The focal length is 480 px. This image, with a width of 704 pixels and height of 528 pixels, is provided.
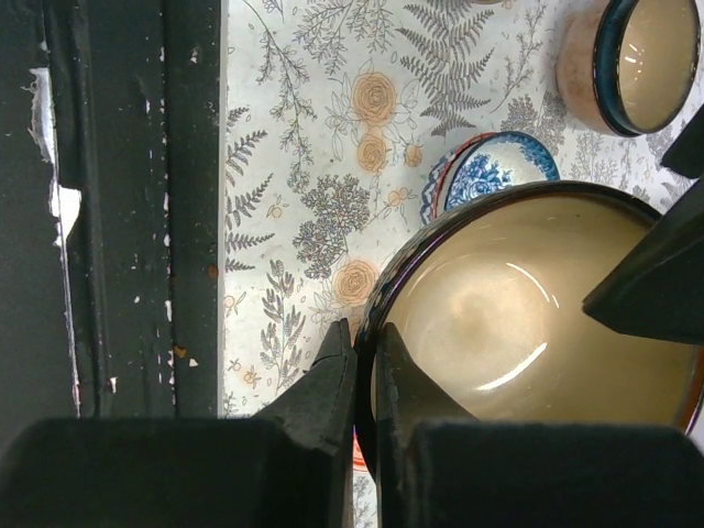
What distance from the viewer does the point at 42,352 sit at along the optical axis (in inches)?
11.60

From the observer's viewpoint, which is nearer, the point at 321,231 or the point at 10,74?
the point at 10,74

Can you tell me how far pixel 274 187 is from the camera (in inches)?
13.59

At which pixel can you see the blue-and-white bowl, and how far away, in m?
(494, 171), 0.396 m

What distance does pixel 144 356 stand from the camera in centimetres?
32.6

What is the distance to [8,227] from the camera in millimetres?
273

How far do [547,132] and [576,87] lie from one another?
0.207 ft

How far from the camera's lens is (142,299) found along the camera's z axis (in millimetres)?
318

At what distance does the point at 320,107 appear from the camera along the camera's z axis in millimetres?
348

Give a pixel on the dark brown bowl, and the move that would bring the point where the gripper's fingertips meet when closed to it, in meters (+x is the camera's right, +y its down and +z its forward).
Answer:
(526,308), offset (0.060, -0.003, 0.025)

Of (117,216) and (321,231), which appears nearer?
(117,216)

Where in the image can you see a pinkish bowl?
[630, 61]

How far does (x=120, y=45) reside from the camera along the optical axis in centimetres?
28.2

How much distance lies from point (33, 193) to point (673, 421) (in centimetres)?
32.5

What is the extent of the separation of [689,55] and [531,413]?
1.365 feet

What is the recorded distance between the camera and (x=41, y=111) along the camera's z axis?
0.270 metres

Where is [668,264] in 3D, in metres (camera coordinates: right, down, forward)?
(0.069, 0.000, 0.100)

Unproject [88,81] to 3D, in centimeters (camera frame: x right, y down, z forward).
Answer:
(-15.2, -10.5, 27.9)

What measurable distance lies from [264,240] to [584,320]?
0.239m

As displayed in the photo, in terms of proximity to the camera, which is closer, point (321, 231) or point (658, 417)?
point (658, 417)
